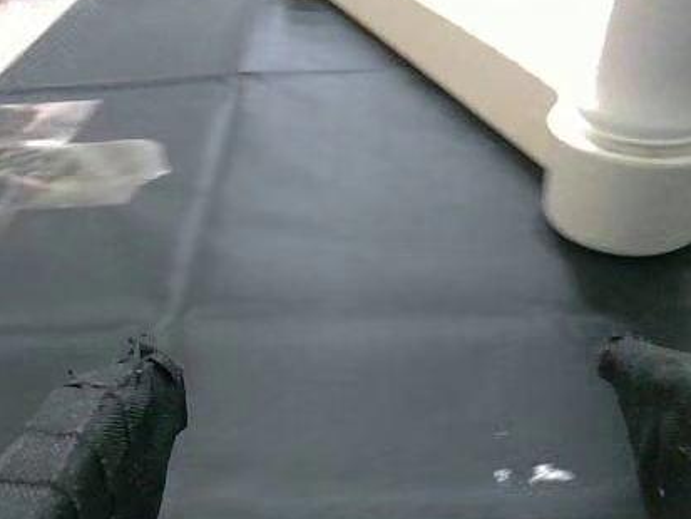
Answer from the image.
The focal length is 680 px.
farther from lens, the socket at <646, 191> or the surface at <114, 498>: the socket at <646, 191>
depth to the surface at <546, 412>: 0.171 metres
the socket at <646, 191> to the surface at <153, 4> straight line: 0.410 metres
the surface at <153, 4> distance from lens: 0.504 metres
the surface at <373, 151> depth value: 0.296 metres
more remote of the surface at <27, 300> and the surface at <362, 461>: the surface at <27, 300>
